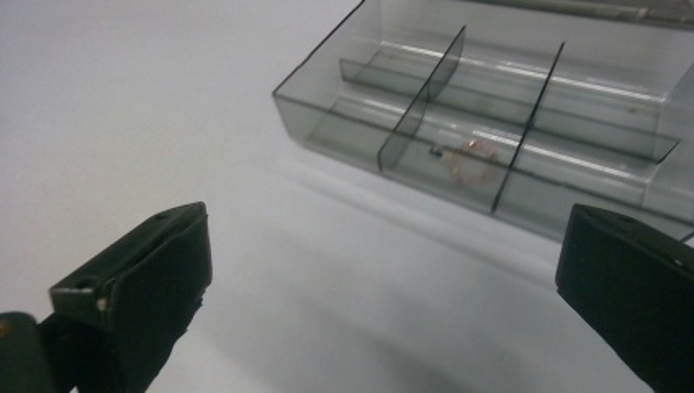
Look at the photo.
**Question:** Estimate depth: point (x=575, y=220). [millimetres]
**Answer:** 81 mm

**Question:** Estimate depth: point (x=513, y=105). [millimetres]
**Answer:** 215 mm

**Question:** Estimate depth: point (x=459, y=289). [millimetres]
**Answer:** 159 mm

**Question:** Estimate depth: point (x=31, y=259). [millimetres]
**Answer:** 202 mm

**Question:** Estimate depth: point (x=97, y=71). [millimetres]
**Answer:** 308 mm

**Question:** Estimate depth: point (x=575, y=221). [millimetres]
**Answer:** 81 mm

